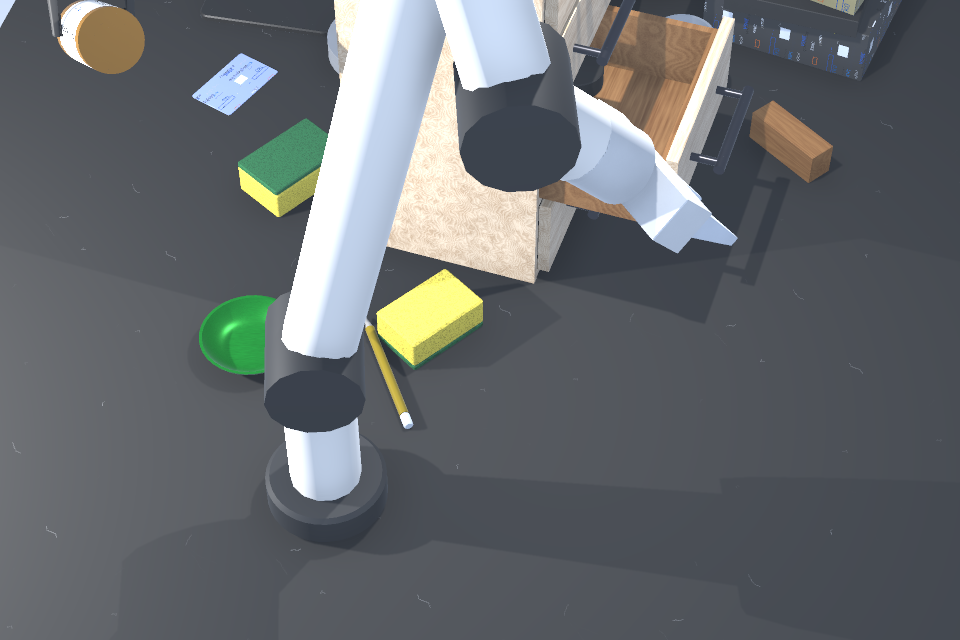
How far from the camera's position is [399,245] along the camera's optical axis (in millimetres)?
2054

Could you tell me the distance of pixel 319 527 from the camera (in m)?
1.802

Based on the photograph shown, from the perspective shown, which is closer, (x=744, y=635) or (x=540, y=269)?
(x=744, y=635)

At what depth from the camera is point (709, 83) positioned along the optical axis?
6.310 ft

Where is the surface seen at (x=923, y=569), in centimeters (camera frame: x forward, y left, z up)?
(180.4, -39.8, -22.4)

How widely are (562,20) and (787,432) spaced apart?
0.447m

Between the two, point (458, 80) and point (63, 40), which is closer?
point (458, 80)

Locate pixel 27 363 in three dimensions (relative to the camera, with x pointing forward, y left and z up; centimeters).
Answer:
(196.1, 44.1, -4.2)

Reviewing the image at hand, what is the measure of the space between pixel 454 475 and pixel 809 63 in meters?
0.685

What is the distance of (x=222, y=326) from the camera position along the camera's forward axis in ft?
6.496

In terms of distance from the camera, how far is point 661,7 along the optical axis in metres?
2.304

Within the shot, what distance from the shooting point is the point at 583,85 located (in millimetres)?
2021

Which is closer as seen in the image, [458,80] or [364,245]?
[458,80]

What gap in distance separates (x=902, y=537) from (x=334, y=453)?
1.711 ft

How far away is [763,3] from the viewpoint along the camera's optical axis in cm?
217.7

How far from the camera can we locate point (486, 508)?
184.8 centimetres

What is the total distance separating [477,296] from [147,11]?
1.977 feet
